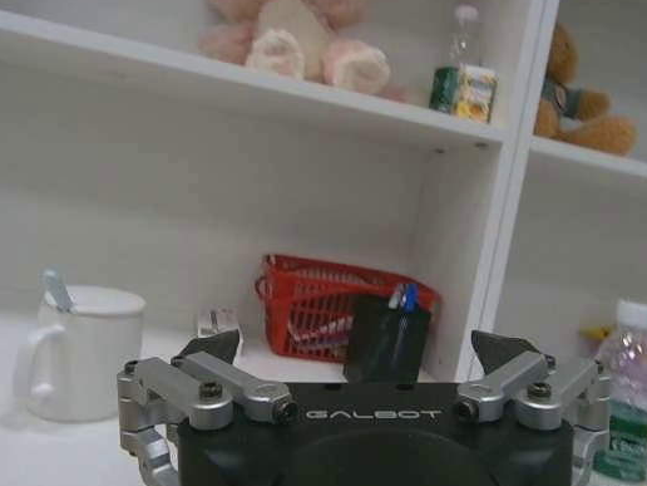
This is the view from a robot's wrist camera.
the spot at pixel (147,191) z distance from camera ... 762 mm.
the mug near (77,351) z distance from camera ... 404 mm.
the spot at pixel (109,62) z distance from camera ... 552 mm.
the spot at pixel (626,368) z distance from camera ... 422 mm.
